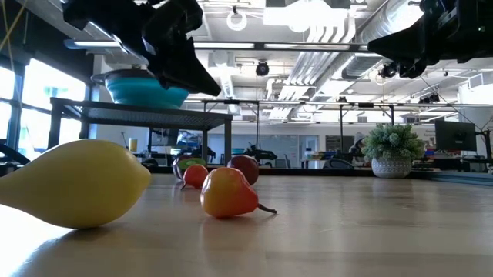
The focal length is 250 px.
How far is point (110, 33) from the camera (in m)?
0.328
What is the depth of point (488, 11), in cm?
37.3
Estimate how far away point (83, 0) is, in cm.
30.8
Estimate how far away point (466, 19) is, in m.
0.290
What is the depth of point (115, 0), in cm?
31.0
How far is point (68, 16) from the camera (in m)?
0.315
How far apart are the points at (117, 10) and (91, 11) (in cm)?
3.4
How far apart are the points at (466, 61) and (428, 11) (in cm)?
9.7
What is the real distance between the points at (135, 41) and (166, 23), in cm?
8.5
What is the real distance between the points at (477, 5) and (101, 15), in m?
0.447
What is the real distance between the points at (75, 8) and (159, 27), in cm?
14.8
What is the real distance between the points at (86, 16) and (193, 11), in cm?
13.6
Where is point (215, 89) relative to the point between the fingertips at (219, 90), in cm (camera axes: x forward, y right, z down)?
-1.0, -0.5, 0.1
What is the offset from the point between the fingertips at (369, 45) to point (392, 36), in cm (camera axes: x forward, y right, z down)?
-1.8, 2.6, -0.7
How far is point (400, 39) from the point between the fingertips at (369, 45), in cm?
4.2
